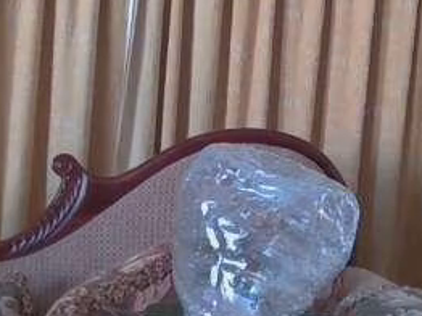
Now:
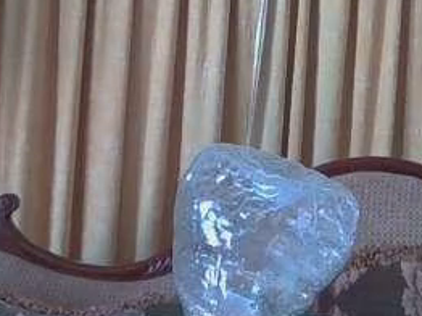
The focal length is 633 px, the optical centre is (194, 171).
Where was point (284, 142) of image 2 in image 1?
[158, 114]
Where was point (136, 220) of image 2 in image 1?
[0, 196]
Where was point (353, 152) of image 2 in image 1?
[229, 123]
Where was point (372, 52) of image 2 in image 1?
[248, 23]
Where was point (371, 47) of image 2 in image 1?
[247, 18]
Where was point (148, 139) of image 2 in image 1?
[14, 109]
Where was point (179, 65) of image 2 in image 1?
[47, 30]
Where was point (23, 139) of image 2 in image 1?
out of view
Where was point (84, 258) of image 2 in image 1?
out of view
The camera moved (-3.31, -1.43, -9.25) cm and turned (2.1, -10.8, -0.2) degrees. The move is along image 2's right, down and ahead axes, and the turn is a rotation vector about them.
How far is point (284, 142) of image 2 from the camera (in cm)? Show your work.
Match in image 1: (158, 114)
Lens distortion: small
Corrected for the turn = (158, 114) rotated by (-2.1, 10.8, 0.2) degrees = (278, 137)
Parallax in x = 278 − 284 = -6 px, too small to triangulate
Depth ≈ 229.1 cm
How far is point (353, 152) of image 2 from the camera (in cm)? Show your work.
Match in image 1: (229, 123)
Lens distortion: small
Corrected for the turn = (229, 123) rotated by (-2.1, 10.8, 0.2) degrees = (351, 146)
Parallax in y = 146 − 152 = -6 px, too small to triangulate
Depth ≈ 230.4 cm
